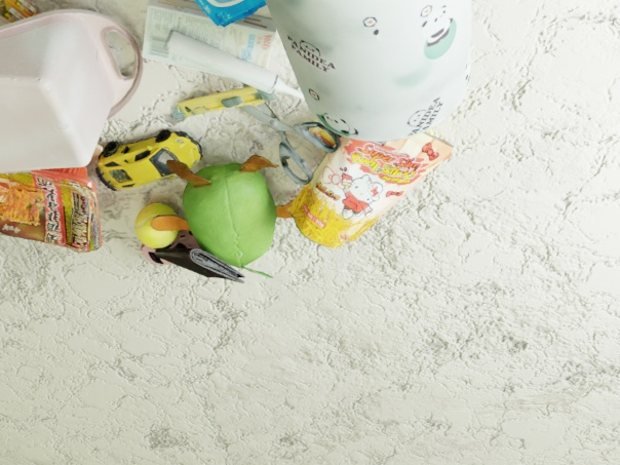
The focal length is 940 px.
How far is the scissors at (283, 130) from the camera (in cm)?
118.2
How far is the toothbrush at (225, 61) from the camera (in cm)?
113.0
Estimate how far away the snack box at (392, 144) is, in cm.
120.0
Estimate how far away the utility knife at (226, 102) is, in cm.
120.4
